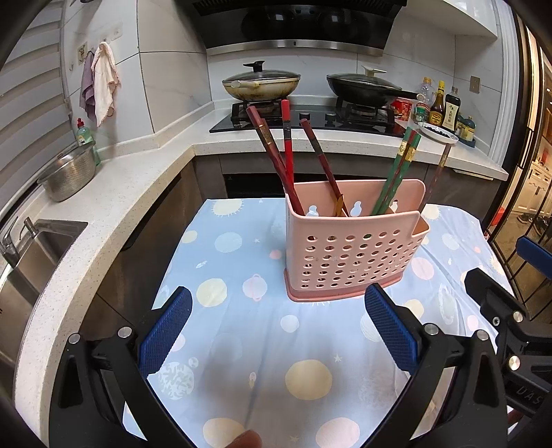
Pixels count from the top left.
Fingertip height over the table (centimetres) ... 14.8
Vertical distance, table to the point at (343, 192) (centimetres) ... 12.6
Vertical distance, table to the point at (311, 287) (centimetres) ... 2.9
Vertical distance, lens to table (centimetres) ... 26.1
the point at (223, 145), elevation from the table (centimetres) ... 3.8
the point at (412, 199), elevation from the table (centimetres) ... 11.4
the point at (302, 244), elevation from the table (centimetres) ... 10.9
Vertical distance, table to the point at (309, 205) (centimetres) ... 11.2
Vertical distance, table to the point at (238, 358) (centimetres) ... 0.0
